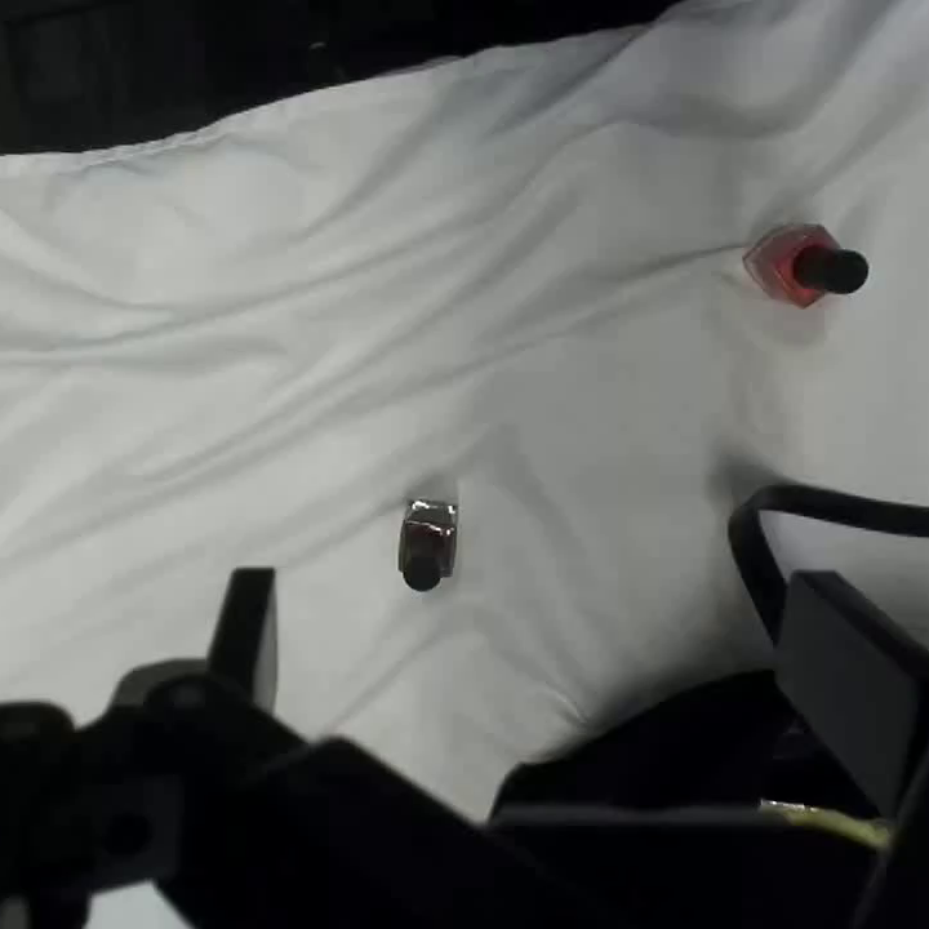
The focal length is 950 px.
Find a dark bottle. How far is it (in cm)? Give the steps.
Location: (430, 537)
Endpoints: (423, 592), (431, 499)
Apparent size = √((431 − 423)² + (592 − 499)²) = 93 px
True size ≈ 4.8 cm
Distance = focal length × true size ÷ apparent size = 950 × 4.8 ÷ 93 = 49.0 cm
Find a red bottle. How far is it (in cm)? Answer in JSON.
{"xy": [785, 266], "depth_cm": 41.8}
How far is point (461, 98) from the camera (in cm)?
44.7
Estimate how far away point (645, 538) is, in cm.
48.3
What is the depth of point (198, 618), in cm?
52.8
